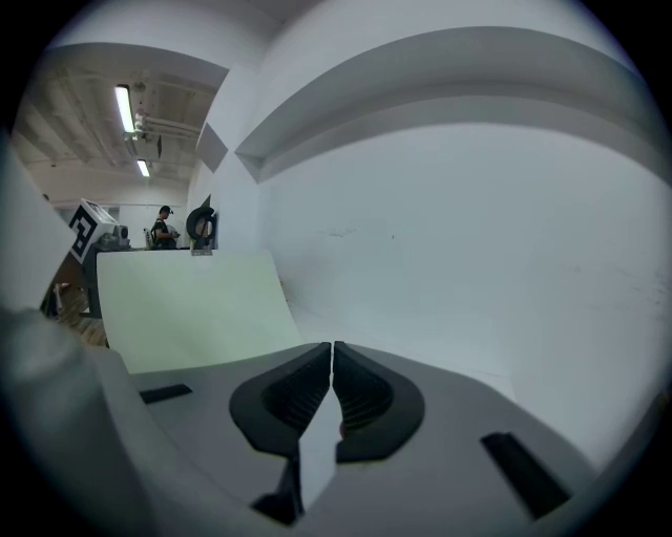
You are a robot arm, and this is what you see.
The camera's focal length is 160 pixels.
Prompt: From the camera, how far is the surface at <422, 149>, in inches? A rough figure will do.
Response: The depth is 12 in.

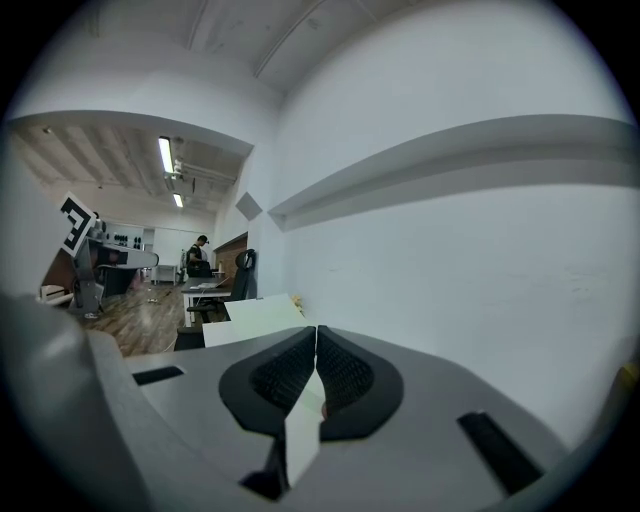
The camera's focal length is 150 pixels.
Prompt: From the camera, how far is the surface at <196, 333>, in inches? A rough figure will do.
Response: The depth is 24 in.

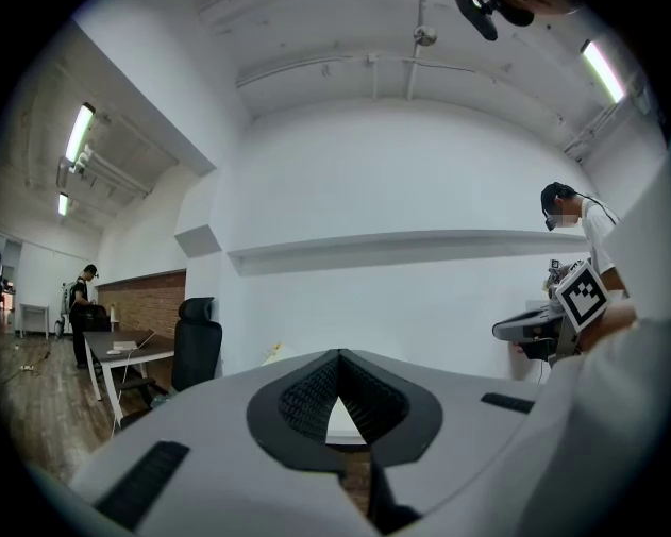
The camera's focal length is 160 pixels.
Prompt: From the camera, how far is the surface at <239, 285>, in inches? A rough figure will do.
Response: The depth is 43 in.

